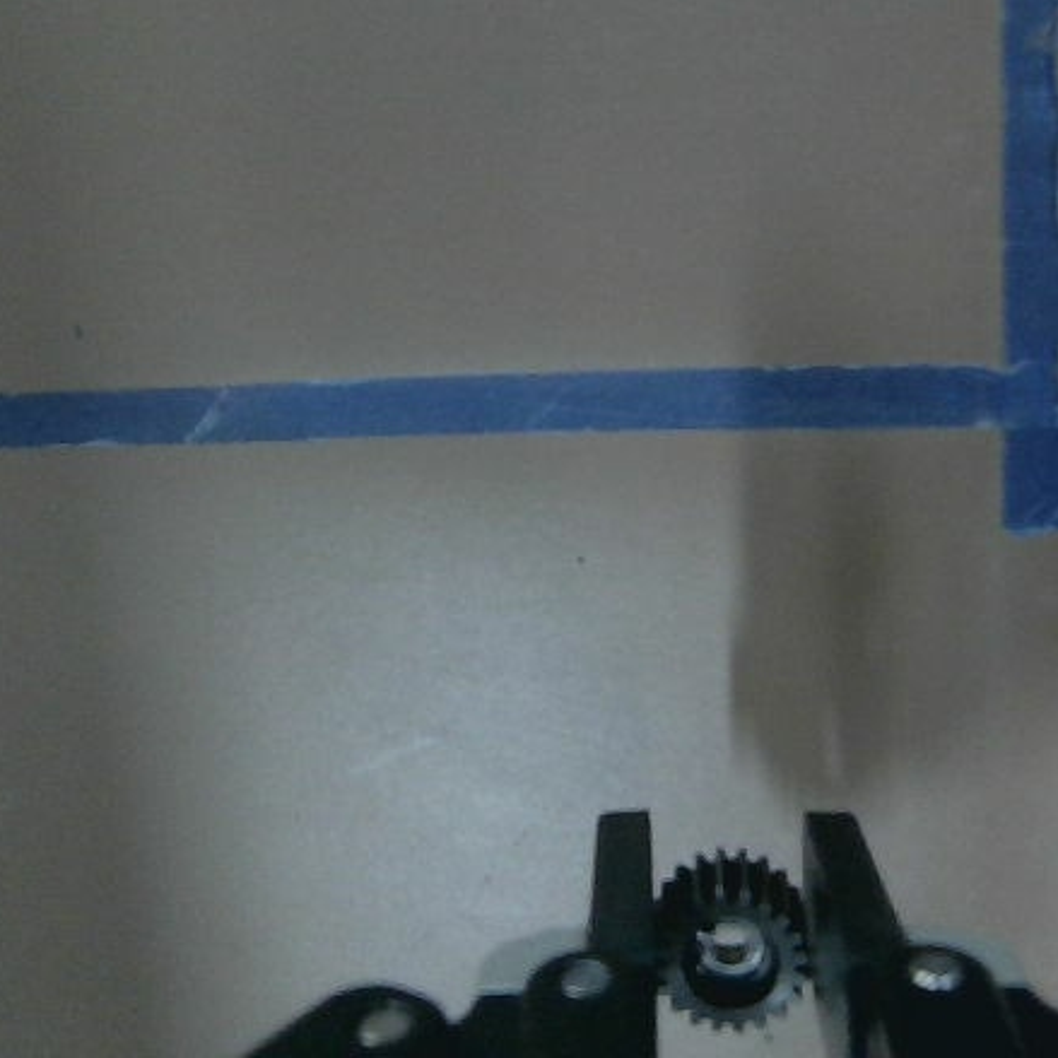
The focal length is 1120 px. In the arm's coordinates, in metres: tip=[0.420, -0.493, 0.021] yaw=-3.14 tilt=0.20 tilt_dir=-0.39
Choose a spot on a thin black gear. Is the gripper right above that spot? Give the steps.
Thin black gear: at (712, 890)
Spot straight below the gripper: (726, 883)
Gap right in the image ~ -0.001 m
Gap up in the image ~ 0.002 m
Image right, in the arm's axes = (cos(yaw), sin(yaw)) = (cos(-3.14), sin(-3.14)) = (-1.000, -0.002)
Image up, in the arm's axes = (-sin(yaw), cos(yaw)) = (0.002, -1.000)
Move = gap right * image right + gap up * image up = -0.001 * (-1.000, -0.002) + 0.002 * (0.002, -1.000) = (0.001, -0.002) m
Goal = tip + move = (0.420, -0.493) + (0.001, -0.002) = (0.421, -0.495) m
Length of the move = sqrt(0.001**2 + (-0.002)**2) = 0.002 m
Lined up (within 0.02 m)? 0.002 < 0.02, so yes
